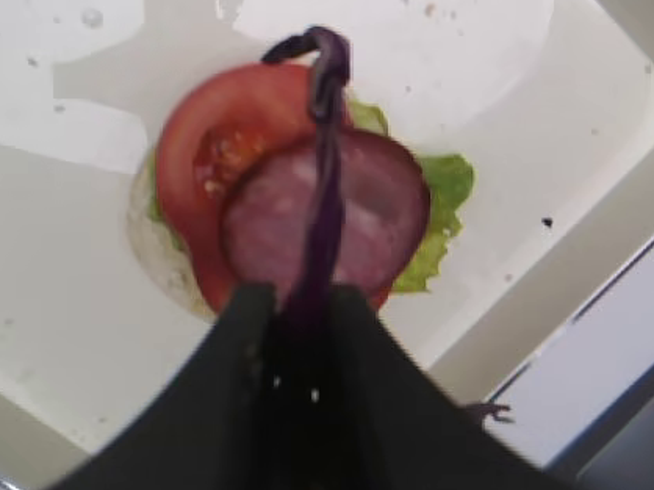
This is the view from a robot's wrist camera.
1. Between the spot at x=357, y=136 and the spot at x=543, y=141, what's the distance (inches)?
About 3.3 inches apart.
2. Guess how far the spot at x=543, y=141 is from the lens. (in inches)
Roughly 10.4 inches from the viewpoint.
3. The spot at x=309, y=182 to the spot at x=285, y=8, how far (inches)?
approx 2.3 inches
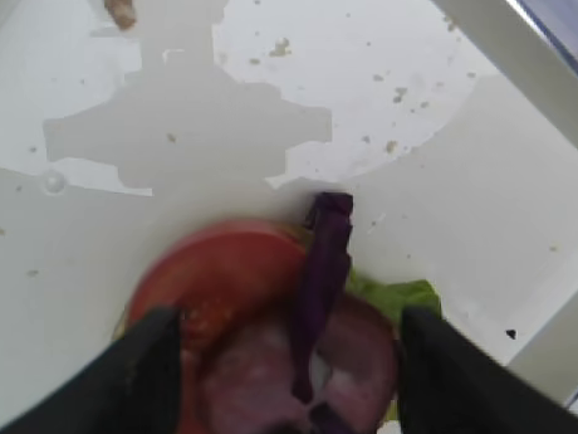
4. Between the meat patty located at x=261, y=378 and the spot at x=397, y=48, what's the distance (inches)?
About 4.2 inches apart.
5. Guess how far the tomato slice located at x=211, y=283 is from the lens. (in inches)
Roughly 6.8 inches from the viewpoint.
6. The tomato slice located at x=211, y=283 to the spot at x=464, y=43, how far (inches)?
approx 4.2 inches
